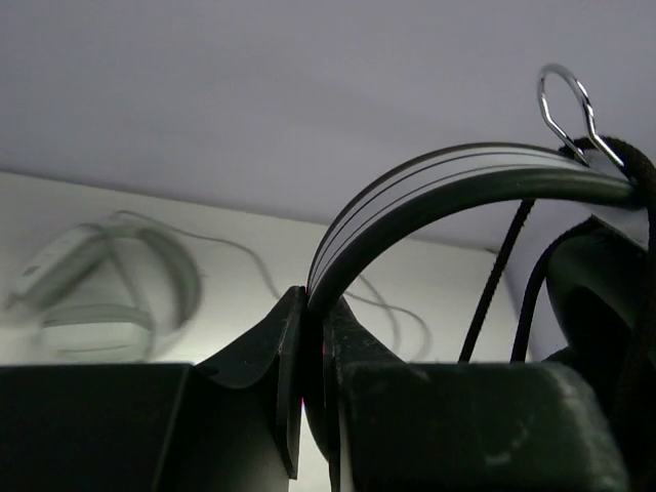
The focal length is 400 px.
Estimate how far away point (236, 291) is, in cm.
62.0
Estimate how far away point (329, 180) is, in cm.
65.9
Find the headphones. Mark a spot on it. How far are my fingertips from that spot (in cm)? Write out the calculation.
Where the fingertips would meet: at (315, 295), depth ~ 14.9 cm
Headphones: at (98, 332), depth ~ 43.0 cm
Ahead = object depth - fingertip depth = 43.0 - 14.9 = 28.1 cm
Right of the fingertips ~ -24.5 cm
Down from the fingertips ~ 7.1 cm
Distance = sqrt(ahead**2 + right**2 + down**2) = sqrt(28.1**2 + (-24.5)**2 + 7.1**2) = 38.0 cm
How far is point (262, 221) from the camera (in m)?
0.701
